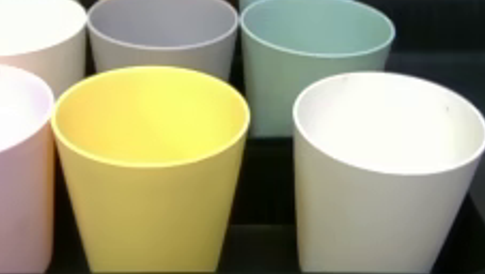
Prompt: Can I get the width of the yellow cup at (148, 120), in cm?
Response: 6

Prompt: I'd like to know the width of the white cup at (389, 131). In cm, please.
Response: 7

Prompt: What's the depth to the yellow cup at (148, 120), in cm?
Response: 30

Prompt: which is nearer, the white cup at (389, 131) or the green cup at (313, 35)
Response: white cup

